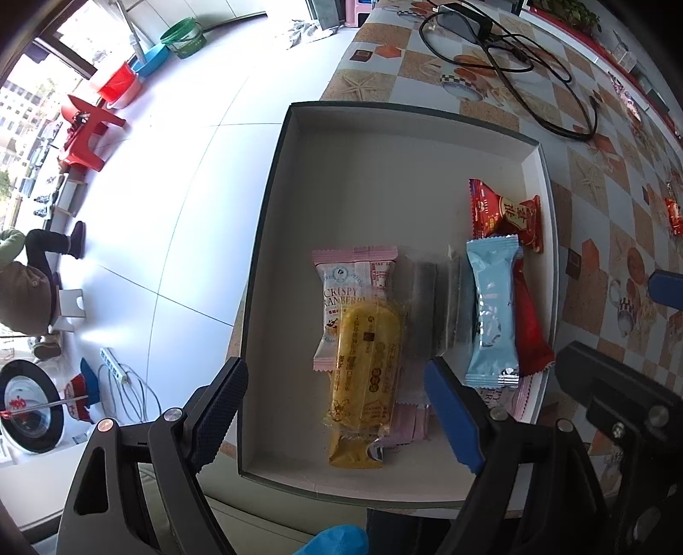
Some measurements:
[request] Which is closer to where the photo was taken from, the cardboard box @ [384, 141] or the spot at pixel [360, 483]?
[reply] The spot at pixel [360, 483], it seems.
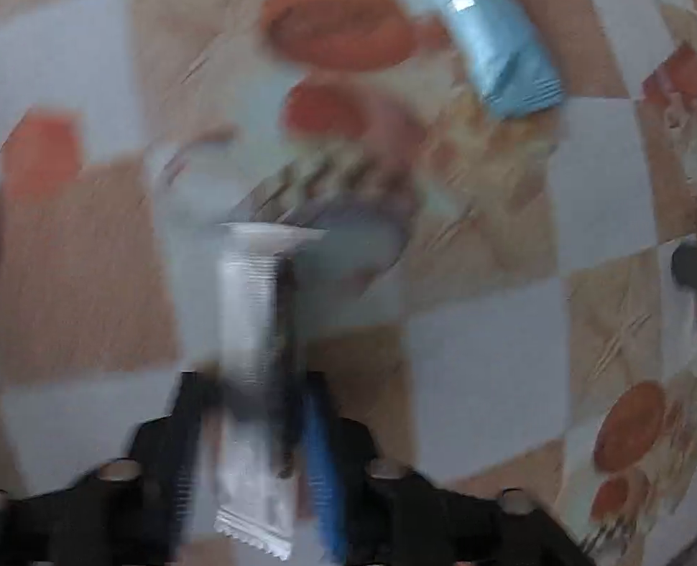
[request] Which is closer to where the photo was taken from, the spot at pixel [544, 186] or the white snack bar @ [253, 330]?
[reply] The white snack bar @ [253, 330], it seems.
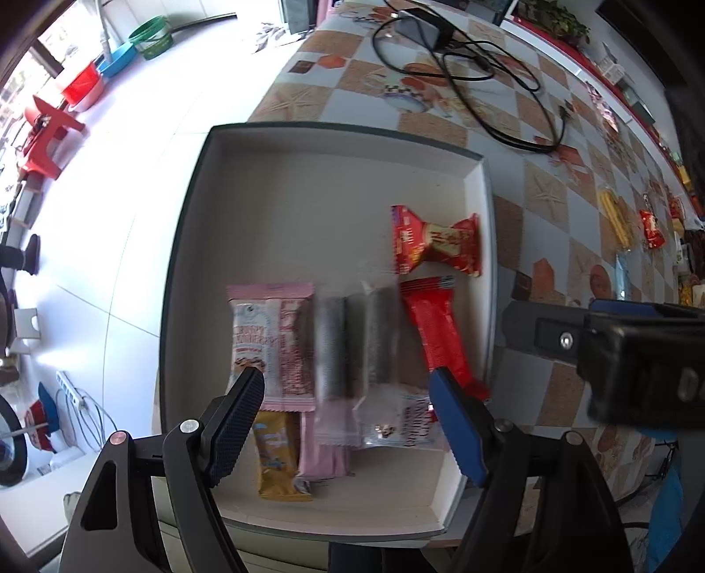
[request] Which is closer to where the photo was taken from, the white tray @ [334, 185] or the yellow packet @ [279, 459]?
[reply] The yellow packet, it seems.
